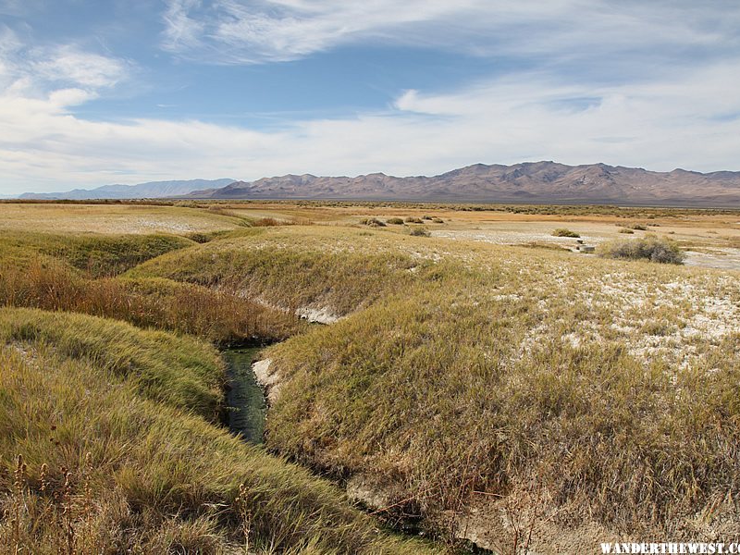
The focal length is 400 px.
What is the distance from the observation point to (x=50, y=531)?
340cm

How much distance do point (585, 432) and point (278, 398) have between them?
746 cm

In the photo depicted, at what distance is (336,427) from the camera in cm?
952

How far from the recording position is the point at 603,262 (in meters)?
20.4

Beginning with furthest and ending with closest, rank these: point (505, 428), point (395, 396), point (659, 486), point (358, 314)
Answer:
point (358, 314) > point (395, 396) > point (505, 428) > point (659, 486)

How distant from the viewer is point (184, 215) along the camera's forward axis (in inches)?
1921

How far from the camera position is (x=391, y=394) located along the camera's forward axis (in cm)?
980

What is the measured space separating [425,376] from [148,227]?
1500 inches

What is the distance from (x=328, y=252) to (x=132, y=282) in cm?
1055

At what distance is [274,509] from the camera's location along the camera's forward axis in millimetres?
4952

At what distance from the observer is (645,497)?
6.78m

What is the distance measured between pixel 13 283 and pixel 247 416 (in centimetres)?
886

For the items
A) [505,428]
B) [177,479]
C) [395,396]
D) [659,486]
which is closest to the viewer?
[177,479]

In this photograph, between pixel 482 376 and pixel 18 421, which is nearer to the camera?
pixel 18 421

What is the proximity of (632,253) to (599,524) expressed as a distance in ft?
89.8

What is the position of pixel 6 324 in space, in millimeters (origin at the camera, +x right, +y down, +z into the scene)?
(-7927, 1020, 8360)

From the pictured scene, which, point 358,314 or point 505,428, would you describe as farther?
point 358,314

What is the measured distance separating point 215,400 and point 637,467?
373 inches

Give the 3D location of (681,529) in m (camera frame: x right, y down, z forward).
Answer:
(4.79, 3.89, 6.37)

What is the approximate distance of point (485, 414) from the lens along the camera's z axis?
8645mm

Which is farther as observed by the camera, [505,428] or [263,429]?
[263,429]

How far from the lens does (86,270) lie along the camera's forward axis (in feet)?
76.5

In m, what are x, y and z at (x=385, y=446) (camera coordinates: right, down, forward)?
(0.32, 3.72, 8.81)
